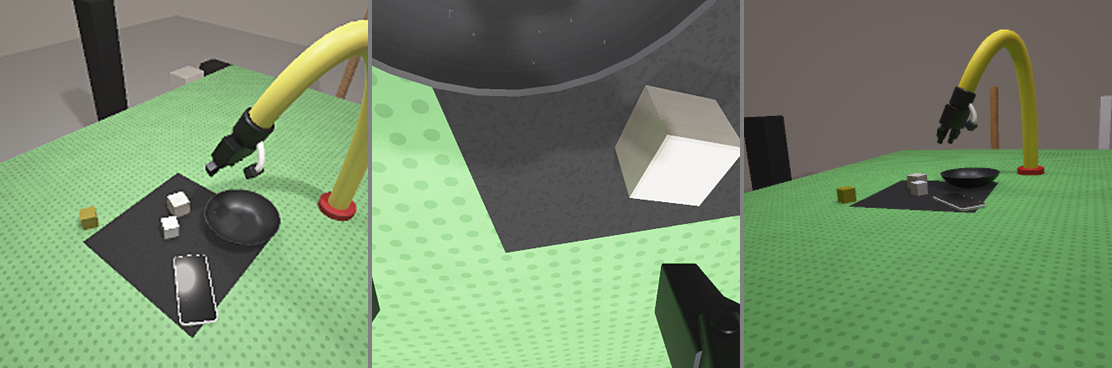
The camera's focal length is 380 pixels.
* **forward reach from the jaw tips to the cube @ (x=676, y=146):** 100 mm.
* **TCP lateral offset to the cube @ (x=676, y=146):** 62 mm right.
